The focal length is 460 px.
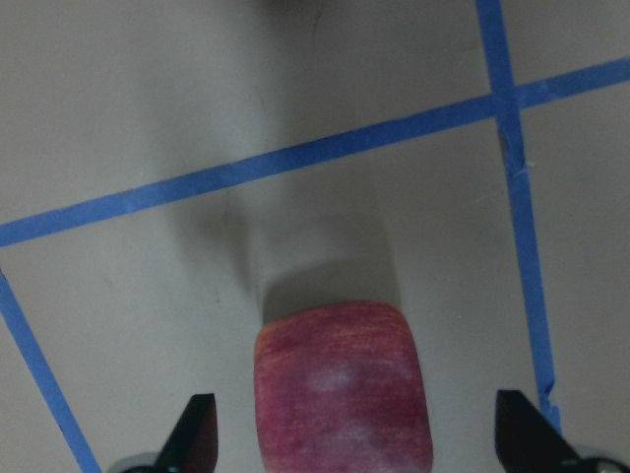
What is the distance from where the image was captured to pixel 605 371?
0.757ft

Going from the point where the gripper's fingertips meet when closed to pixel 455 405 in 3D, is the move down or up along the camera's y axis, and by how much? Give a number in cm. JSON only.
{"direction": "down", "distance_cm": 2.8}

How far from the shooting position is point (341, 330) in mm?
187

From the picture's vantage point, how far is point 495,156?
198mm

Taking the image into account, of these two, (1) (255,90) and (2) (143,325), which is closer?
(1) (255,90)

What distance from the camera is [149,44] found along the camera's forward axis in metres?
0.181

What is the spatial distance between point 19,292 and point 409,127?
0.620 feet

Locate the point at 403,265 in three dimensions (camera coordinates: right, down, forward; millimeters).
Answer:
(39, 13, 211)

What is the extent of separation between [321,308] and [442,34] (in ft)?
0.408

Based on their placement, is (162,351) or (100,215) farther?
(162,351)

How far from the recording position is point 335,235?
0.205m

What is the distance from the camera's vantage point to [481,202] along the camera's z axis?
8.01 inches

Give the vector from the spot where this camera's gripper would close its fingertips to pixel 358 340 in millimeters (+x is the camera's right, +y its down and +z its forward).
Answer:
(4, -16, 25)

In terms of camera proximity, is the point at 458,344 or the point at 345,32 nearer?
the point at 345,32

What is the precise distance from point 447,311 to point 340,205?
0.074 meters

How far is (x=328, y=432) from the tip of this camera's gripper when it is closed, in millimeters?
28

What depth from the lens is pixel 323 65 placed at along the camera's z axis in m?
0.185

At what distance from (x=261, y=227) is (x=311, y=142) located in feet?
0.142

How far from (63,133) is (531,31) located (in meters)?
0.196

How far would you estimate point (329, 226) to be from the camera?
0.204 metres

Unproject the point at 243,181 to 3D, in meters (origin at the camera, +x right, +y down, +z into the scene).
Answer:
(-0.032, -0.024, 0.196)

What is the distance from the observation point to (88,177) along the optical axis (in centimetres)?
19.4

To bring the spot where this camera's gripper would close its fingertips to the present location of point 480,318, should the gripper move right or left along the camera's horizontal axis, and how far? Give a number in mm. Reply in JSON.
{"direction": "right", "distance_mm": 66}

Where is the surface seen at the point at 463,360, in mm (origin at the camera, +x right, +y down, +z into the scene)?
(72, 60, 226)

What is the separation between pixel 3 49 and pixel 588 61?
23.6cm
